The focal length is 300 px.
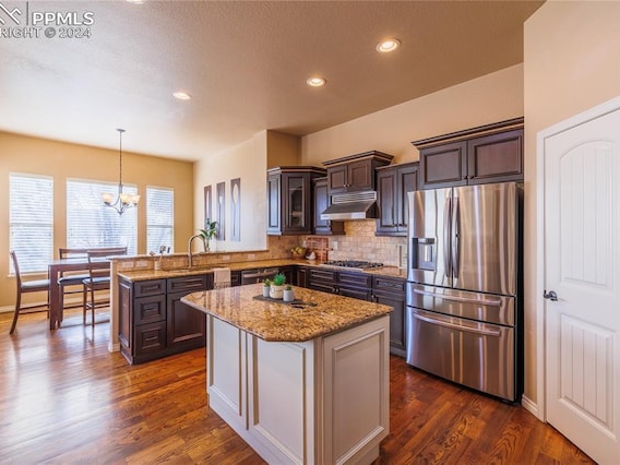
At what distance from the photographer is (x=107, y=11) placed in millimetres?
2206

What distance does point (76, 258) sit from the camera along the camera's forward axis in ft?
16.9

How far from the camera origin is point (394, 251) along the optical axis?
4080 millimetres

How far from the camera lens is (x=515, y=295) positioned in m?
2.42

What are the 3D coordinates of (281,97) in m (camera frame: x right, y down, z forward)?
(-0.37, -1.71, 3.78)

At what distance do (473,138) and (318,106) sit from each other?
210 cm

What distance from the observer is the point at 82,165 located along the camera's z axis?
5793mm

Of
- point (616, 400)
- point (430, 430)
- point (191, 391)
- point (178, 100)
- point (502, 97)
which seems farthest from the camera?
point (178, 100)

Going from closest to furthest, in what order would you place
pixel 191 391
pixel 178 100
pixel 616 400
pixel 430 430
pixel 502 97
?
1. pixel 616 400
2. pixel 430 430
3. pixel 191 391
4. pixel 502 97
5. pixel 178 100

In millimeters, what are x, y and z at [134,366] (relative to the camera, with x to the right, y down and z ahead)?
(-1855, 1414, 3136)

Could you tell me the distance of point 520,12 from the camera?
7.58 feet

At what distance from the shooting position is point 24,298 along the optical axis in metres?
5.20

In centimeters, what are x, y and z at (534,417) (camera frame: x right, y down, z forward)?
(169, 140, 227)

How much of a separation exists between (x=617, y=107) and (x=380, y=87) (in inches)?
89.7

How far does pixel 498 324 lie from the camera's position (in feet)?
8.15

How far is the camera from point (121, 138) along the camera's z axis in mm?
5356

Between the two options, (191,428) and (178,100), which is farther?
(178,100)

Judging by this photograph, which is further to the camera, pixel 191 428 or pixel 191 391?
pixel 191 391

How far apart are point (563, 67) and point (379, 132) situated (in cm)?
233

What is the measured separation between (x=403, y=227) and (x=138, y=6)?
3.21 meters

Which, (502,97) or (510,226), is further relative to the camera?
(502,97)

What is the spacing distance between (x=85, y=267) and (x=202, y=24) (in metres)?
3.93

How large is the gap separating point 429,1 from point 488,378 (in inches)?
118
